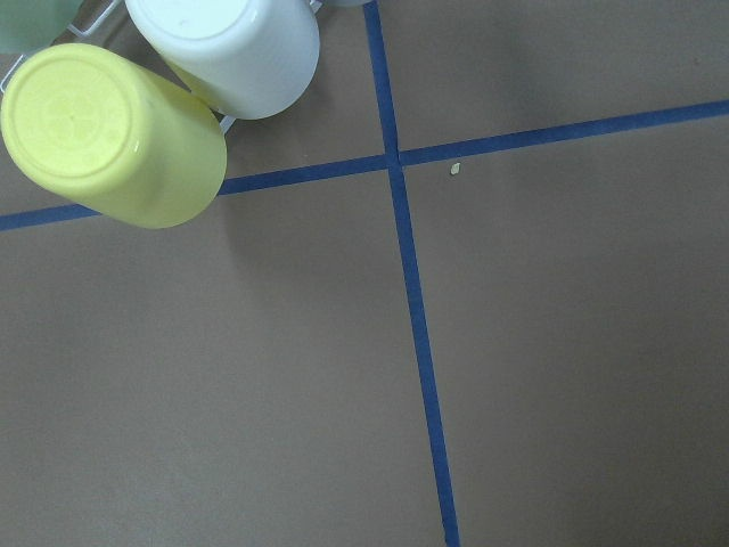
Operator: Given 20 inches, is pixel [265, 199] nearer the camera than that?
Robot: yes
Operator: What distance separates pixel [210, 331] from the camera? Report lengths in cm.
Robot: About 35.8 centimeters from the camera.
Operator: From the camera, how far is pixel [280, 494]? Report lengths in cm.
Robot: 36.3 centimeters.
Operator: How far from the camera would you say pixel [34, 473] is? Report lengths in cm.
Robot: Somewhere near 36.4 centimeters.
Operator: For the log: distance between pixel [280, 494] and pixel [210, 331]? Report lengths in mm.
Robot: roughly 122 millimeters
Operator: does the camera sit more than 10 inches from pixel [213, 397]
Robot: yes
